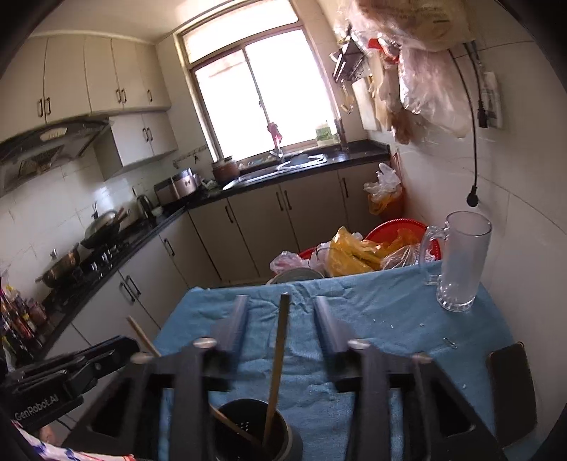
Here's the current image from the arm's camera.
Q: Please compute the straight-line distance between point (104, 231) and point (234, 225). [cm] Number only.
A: 89.8
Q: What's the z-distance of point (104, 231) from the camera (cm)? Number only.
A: 98.1
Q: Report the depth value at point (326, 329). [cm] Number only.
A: 8.7
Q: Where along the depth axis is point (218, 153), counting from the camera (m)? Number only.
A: 1.887
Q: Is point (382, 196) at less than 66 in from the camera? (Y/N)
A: Y.
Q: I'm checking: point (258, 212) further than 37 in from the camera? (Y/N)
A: Y.
